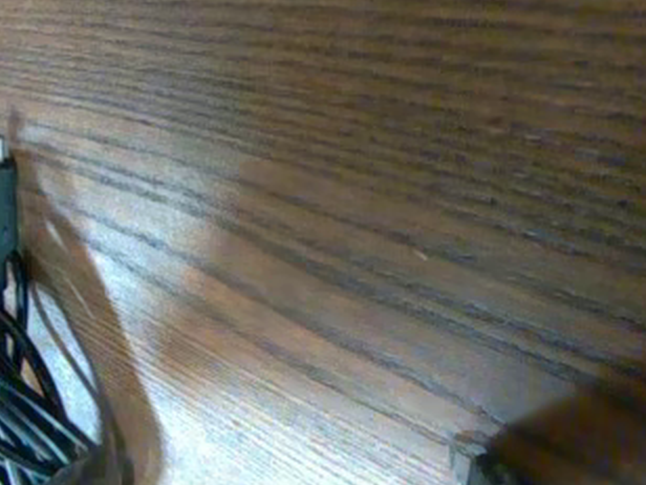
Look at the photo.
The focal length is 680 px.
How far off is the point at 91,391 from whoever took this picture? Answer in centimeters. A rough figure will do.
18 centimeters
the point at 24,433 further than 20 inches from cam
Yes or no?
no
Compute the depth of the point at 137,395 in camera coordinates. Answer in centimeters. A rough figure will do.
17 centimeters
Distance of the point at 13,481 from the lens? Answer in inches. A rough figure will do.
7 inches
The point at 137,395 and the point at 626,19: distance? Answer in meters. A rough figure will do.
0.14 meters
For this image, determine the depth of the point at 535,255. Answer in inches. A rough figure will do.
3 inches
